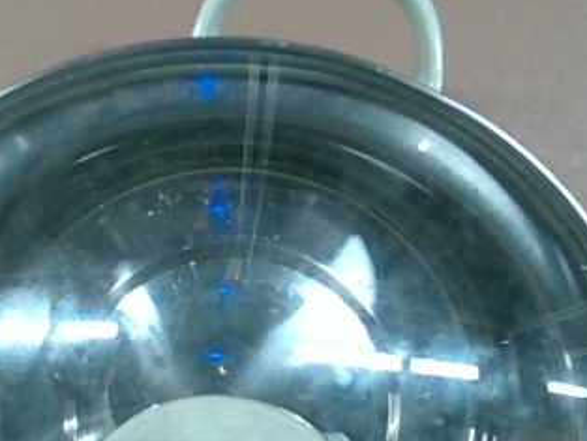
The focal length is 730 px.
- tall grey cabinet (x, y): No tall grey cabinet in view
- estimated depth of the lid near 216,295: 21 cm
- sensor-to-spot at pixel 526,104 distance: 33 cm
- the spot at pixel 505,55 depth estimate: 33 cm
